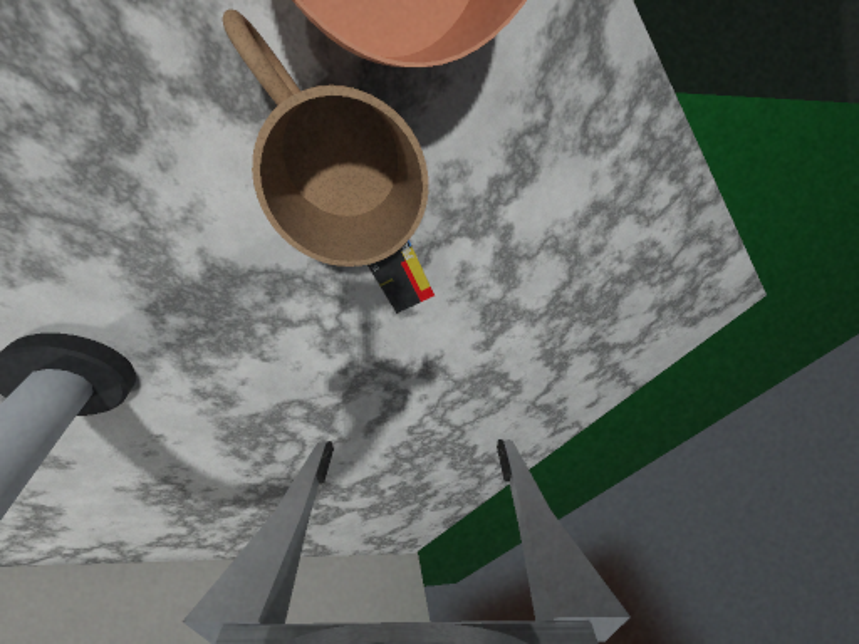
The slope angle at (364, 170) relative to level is 0°.
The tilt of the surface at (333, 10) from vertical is 90°.
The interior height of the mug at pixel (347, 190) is 79 mm.
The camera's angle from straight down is 41°.
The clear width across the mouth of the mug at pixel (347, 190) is 88 mm.
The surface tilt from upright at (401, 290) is 90°.
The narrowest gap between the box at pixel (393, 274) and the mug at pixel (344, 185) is 23 mm.
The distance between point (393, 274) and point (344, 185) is 85 mm.
